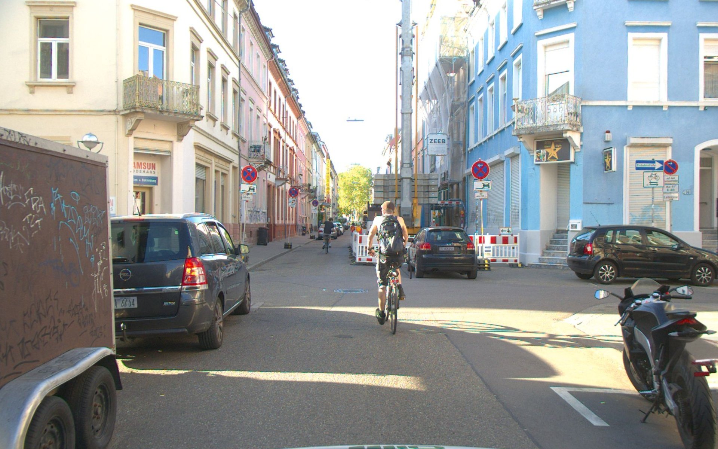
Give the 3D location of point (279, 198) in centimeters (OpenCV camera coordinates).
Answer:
(-672, -167, 4726)

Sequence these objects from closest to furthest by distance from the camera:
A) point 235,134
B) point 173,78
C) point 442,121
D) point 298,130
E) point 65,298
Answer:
point 65,298, point 173,78, point 235,134, point 442,121, point 298,130

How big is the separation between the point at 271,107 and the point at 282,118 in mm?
6595

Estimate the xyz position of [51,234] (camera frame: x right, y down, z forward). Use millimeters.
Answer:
(-1953, 83, 3757)

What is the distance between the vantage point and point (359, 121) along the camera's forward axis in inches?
1839

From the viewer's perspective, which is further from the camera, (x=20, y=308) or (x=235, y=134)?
(x=235, y=134)

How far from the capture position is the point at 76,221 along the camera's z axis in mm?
4195

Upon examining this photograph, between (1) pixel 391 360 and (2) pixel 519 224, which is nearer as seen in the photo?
(1) pixel 391 360

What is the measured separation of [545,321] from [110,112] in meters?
15.2

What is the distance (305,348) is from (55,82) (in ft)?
51.4

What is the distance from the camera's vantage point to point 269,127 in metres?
41.1

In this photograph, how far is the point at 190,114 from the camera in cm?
2037

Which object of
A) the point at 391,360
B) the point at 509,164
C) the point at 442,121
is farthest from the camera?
the point at 442,121

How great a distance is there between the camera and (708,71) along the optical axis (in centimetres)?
2026

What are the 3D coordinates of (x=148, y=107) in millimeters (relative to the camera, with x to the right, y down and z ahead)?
(-6705, -3324, 18674)

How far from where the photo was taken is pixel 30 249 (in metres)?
3.49

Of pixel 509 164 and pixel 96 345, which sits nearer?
pixel 96 345

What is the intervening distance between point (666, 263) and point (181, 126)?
15.2m

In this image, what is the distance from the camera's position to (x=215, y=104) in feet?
82.9

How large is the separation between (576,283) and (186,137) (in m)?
13.5

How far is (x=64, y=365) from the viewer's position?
3698 millimetres

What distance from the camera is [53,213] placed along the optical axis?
12.6 ft

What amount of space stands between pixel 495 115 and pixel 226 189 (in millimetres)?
12611
